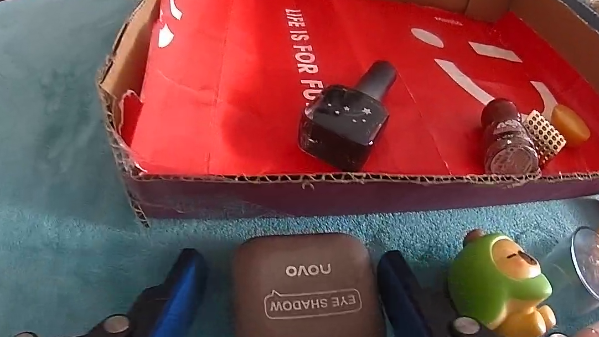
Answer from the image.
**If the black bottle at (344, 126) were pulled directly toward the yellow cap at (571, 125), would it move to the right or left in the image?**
right

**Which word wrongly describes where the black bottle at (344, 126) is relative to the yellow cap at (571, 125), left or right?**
right

